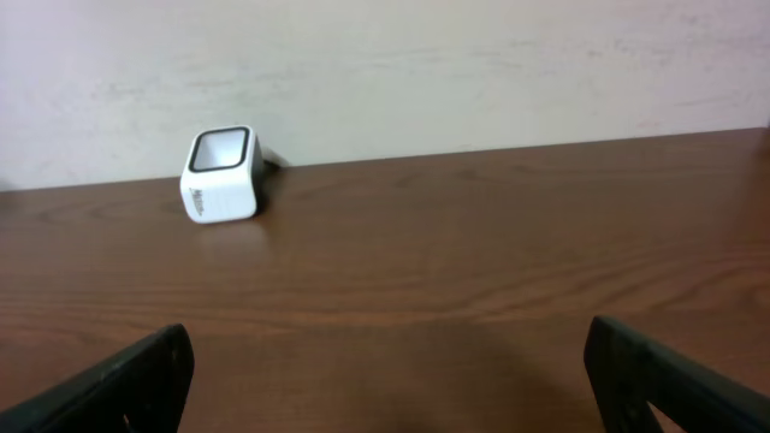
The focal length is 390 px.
Question: How far away along the pointing direction is the scanner seen at (221, 175) from the gripper fingertips? Use a full sentence.
Answer: In the pointing direction, the distance still to close between the jaws and the scanner seen at (221, 175) is 14.3 inches.

Question: Sideways adjustment for the scanner seen at (221, 175)? Use a full sentence.
Answer: The sideways correction needed to align the end effector with the scanner seen at (221, 175) is 7.5 inches to the left.

